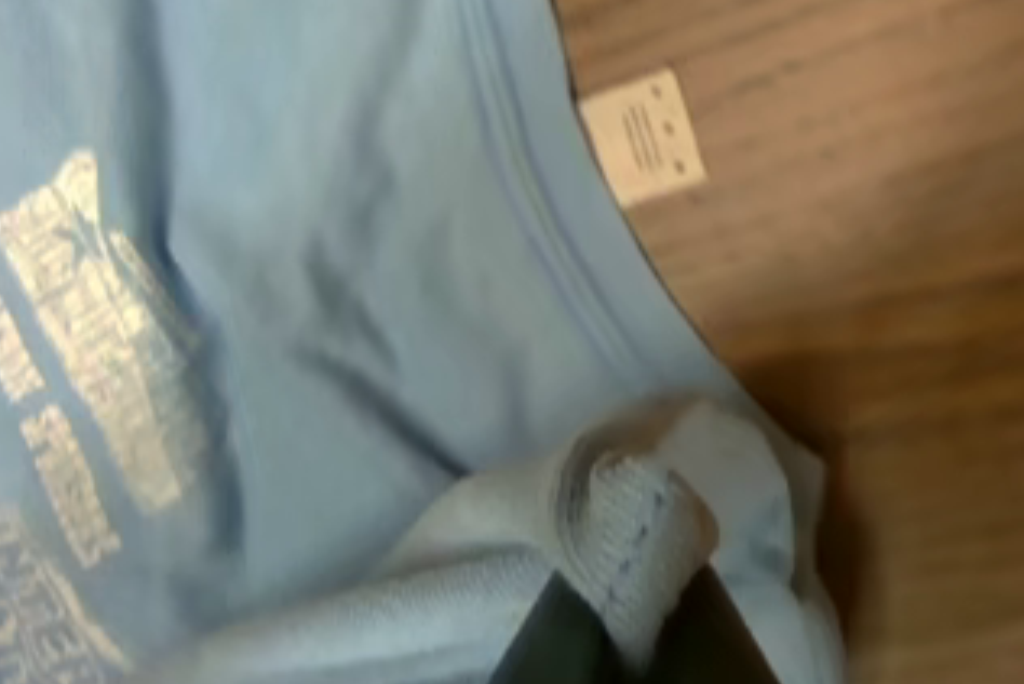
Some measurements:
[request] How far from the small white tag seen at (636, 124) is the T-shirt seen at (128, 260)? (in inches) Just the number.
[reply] 5.6
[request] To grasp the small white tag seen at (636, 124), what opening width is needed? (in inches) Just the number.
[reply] 0.9
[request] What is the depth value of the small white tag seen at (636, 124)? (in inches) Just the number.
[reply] 9.4
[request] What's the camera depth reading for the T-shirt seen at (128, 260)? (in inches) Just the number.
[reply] 10.8
